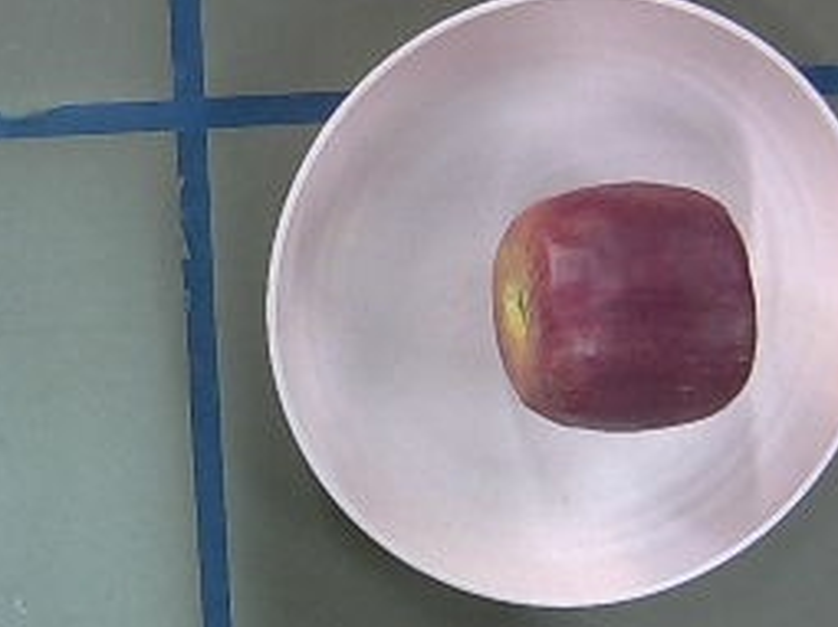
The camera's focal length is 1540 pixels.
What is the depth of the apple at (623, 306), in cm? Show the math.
Physical size ~ 7.5 cm
Opposite edges: (494, 306), (754, 306)
Size in the image = 754 - 494 = 260 px
Depth = focal length * physical size / size in the image = 1540 * 7.5 / 260 = 44.4 cm
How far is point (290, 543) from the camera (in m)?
0.518
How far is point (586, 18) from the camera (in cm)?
46.9
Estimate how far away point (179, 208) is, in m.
0.494
